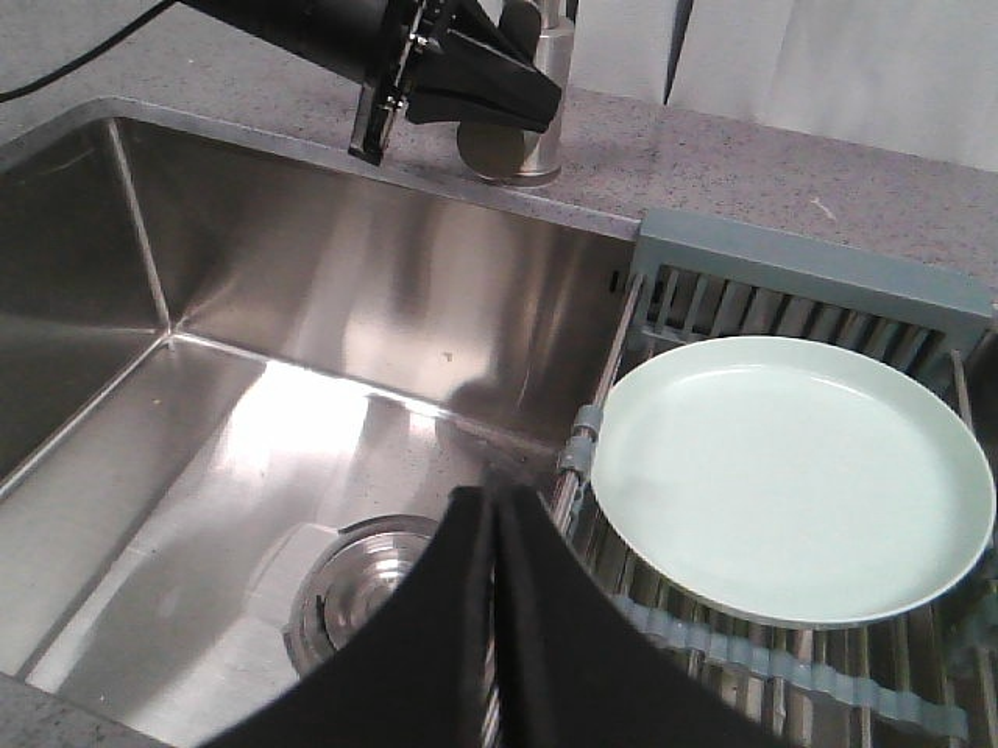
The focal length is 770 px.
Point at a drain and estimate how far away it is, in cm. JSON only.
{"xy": [359, 572], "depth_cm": 51.3}
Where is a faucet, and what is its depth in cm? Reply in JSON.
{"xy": [504, 155], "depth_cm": 44.1}
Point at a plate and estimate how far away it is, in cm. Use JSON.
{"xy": [788, 476], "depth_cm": 39.6}
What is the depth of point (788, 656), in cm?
33.8
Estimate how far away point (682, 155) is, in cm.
53.9
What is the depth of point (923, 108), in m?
0.54
